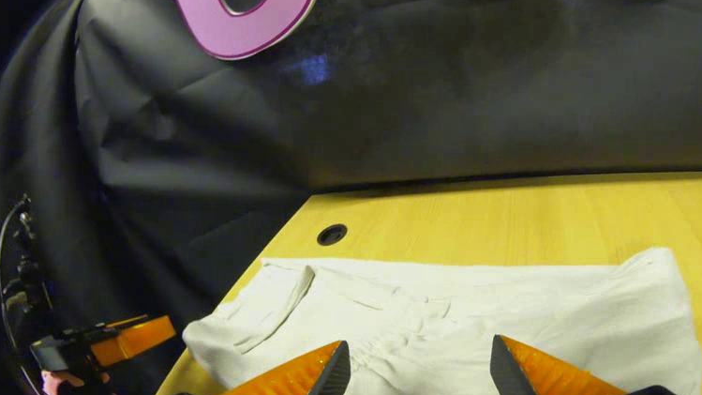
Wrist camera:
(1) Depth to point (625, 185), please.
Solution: I'd estimate 31.7 cm.
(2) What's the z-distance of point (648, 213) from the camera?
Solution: Depth: 25.6 cm.
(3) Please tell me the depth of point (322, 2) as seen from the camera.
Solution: The depth is 31.0 cm.
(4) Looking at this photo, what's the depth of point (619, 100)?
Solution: 25.2 cm, roughly.
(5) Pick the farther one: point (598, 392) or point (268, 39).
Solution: Point (268, 39) is deeper.
